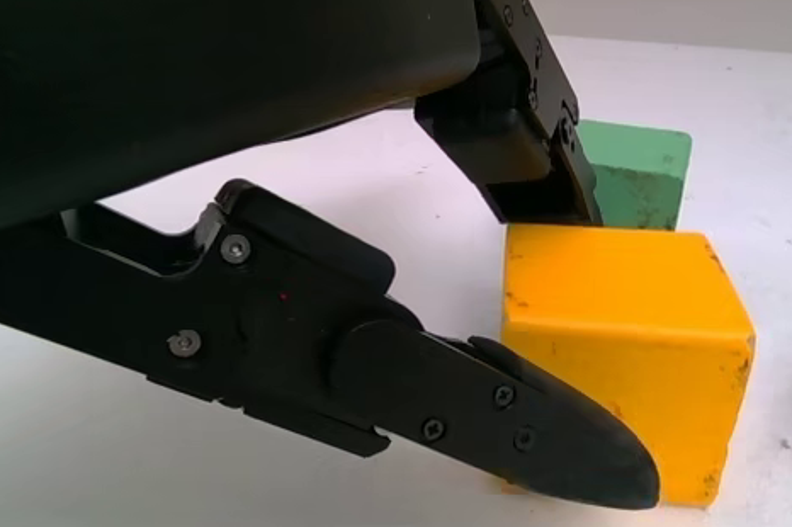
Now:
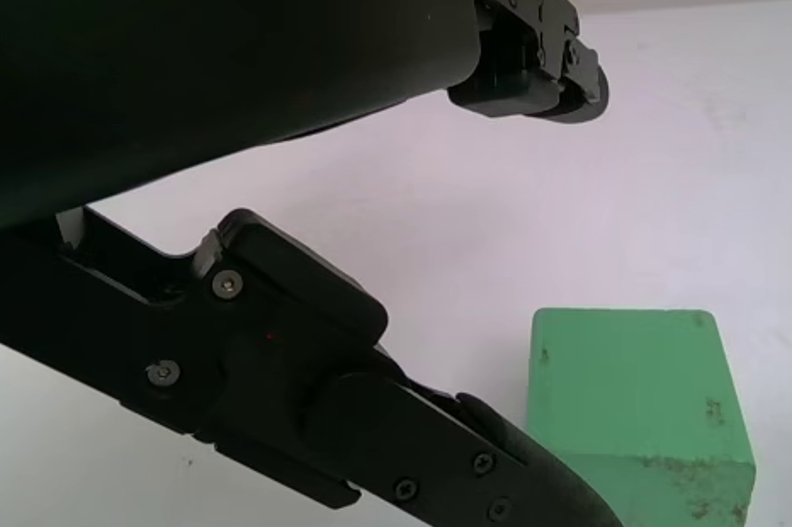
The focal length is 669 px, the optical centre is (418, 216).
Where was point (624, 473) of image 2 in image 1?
[599, 180]
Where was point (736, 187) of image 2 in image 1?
[767, 159]
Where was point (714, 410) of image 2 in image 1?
[669, 162]
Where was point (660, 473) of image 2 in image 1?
[622, 182]
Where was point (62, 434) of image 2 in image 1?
[221, 180]
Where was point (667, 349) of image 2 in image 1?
[652, 142]
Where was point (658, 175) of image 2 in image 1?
[707, 144]
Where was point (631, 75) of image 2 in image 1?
[713, 92]
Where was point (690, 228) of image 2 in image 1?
[718, 171]
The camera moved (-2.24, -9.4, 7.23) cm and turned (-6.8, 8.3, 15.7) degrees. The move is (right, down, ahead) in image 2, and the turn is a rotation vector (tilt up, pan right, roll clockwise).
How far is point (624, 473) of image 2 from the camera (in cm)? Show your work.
Match in image 1: (599, 180)
Lens distortion: small
With the camera's turn undone = (599, 180) rotated by (6.8, -8.3, -15.7) degrees = (475, 68)
Shift in y = 68 − 473 = -405 px
Pixels from centre = 68 − 216 = -148 px
Depth = (focal length × move down − pixels from centre × move ahead) ÷ shift = (669 × (-9.4) − (-148) × 7.23) ÷ (-405) = (-6288.6 − (-1070.04)) ÷ (-405) = -5218.56 ÷ (-405) = 12.9 cm
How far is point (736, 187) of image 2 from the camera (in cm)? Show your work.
Match in image 1: (767, 159)
Lens distortion: small
With the camera's turn undone = (767, 159) rotated by (6.8, -8.3, -15.7) degrees = (622, 8)
Shift in y = 8 − 187 = -179 px
Pixels from centre = 8 − 216 = -208 px
Depth = (focal length × move down − pixels from centre × move ahead) ÷ shift = (669 × (-9.4) − (-208) × 7.23) ÷ (-179) = (-6288.6 − (-1503.84)) ÷ (-179) = -4784.76 ÷ (-179) = 26.7 cm
